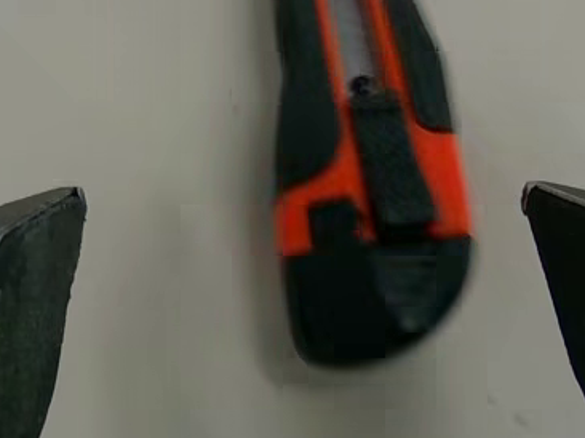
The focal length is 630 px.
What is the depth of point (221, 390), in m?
0.123
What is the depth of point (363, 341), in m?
0.113
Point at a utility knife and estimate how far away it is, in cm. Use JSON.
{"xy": [357, 163], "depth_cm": 12.6}
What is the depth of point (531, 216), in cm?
9.9
